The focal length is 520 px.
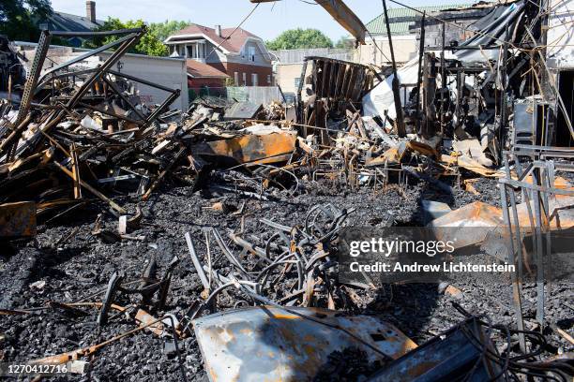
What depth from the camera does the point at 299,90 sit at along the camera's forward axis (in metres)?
15.4

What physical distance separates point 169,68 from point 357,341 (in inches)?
1327

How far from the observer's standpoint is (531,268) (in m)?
5.91

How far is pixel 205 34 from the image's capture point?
165 feet

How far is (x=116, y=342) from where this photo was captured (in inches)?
177

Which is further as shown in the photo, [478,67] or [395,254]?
[478,67]

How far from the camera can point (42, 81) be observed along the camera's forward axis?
802 cm

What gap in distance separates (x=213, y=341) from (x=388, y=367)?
45.2 inches

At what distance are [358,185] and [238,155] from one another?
2616 mm

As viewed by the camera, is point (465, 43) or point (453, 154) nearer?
point (453, 154)

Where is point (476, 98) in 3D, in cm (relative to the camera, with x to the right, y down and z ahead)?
(613, -298, 1686)

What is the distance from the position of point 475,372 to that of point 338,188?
8.02 m

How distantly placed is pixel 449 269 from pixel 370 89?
14.6 meters

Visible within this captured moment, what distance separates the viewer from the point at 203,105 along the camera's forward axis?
17859 mm

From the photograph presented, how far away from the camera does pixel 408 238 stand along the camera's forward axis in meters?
7.23

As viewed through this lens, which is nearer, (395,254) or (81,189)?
(395,254)

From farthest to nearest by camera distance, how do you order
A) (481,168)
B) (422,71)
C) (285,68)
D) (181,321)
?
(285,68) → (422,71) → (481,168) → (181,321)

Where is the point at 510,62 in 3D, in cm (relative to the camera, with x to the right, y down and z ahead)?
(616, -355, 1438)

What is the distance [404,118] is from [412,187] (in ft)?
18.8

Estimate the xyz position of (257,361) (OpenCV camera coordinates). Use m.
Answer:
(-0.19, 1.08, 3.28)

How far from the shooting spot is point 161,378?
4.04m

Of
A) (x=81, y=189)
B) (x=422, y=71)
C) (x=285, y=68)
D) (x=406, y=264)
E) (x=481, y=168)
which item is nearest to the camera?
(x=406, y=264)

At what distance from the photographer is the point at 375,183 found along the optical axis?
10.6 m
